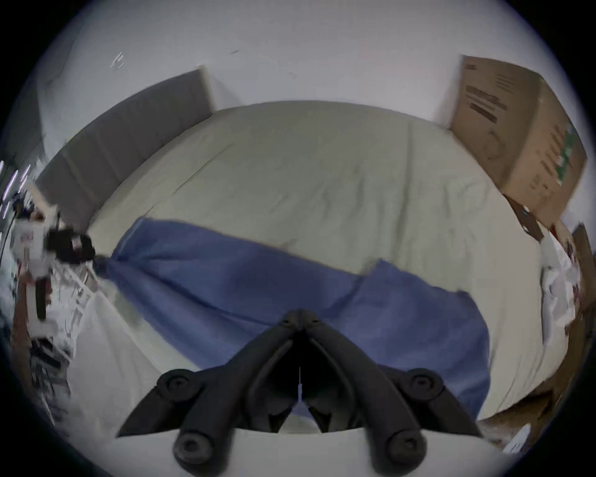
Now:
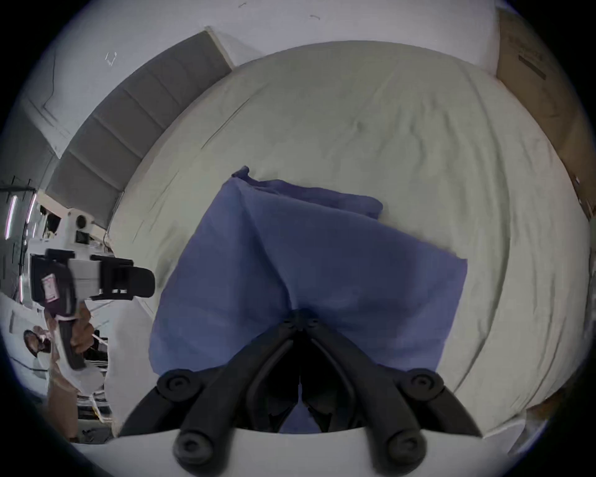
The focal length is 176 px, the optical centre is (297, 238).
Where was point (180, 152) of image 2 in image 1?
[159, 186]
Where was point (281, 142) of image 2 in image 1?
[235, 197]
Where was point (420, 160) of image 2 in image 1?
[328, 216]
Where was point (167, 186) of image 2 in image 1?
[146, 214]
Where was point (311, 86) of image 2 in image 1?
[269, 148]
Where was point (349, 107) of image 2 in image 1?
[289, 172]
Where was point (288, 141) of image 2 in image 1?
[240, 197]
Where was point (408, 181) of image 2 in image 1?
[314, 232]
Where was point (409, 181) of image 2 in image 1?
[315, 231]
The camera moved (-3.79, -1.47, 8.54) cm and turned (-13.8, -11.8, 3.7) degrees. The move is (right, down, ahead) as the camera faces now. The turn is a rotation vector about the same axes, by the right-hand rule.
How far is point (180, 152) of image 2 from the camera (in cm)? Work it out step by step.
Same point in image 1: (159, 186)
Lens distortion: too large to triangulate
Depth ≈ 32.6 cm
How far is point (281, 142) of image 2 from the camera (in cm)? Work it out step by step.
Same point in image 1: (235, 197)
Lens distortion: too large to triangulate
Depth ≈ 21.6 cm
